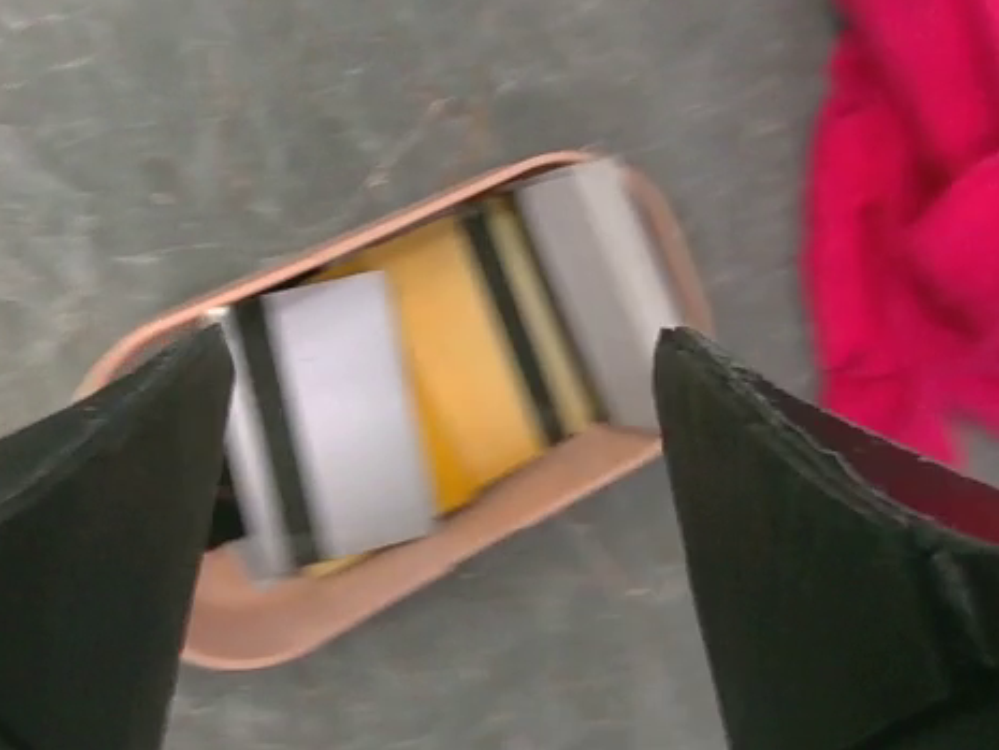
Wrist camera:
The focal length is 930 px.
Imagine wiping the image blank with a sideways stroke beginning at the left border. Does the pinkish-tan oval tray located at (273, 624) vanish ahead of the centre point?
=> yes
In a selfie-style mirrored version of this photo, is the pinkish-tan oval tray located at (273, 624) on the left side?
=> no
